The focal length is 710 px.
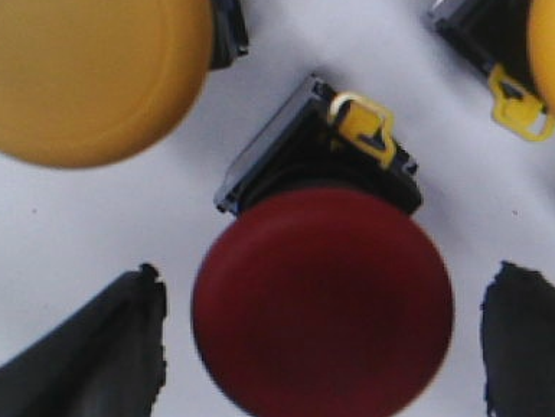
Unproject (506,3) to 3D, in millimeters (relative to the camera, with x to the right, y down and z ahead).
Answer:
(42, -37, 124)

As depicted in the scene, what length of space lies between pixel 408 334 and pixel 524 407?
0.021 m

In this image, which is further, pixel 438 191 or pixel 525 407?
pixel 438 191

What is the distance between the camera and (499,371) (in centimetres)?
11.6

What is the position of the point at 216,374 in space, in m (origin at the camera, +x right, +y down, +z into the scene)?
(-0.009, 0.024, 0.106)

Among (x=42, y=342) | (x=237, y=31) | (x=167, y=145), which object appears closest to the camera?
(x=42, y=342)

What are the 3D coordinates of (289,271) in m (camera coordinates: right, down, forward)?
(0.002, 0.009, 0.100)

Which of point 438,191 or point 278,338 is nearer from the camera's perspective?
point 278,338

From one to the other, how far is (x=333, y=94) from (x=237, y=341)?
0.216 feet

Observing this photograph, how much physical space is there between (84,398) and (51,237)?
0.099 meters

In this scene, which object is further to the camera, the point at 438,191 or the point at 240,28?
the point at 438,191

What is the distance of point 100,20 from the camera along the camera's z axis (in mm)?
89

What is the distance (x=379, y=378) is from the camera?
0.104 m

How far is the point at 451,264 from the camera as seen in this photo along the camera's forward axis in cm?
18.1

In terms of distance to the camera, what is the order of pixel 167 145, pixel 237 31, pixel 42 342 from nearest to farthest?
pixel 42 342 → pixel 237 31 → pixel 167 145

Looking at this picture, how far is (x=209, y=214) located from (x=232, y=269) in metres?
0.077

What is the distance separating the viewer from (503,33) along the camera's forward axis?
126mm

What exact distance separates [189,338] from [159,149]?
1.99 inches

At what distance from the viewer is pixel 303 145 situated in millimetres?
139

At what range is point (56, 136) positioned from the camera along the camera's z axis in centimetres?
9.4

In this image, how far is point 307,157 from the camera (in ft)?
0.460

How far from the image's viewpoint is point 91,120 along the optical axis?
0.093 meters

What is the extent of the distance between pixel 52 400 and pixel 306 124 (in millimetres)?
73
